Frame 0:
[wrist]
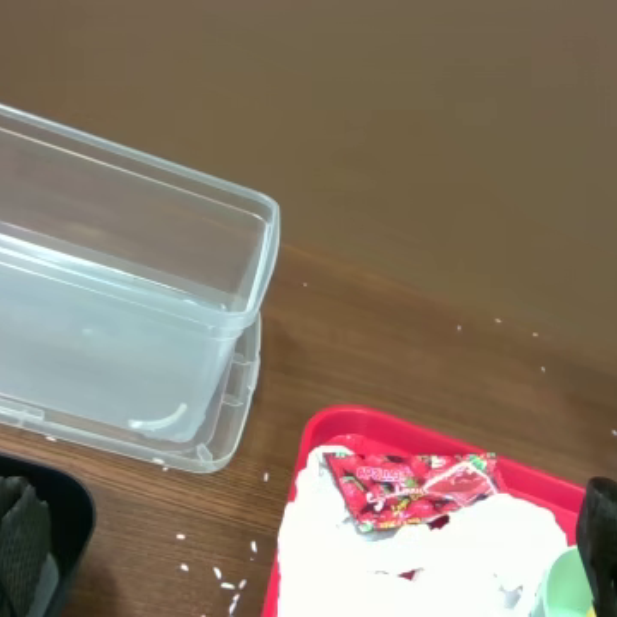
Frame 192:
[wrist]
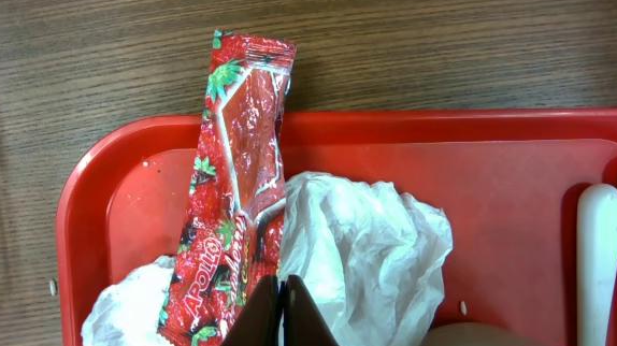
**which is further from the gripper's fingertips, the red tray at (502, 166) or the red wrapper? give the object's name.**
The red tray.

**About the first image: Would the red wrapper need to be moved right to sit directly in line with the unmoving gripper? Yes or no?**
No.

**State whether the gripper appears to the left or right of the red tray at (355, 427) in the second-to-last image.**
Left.

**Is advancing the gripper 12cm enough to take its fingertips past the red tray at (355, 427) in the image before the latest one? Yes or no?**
No.

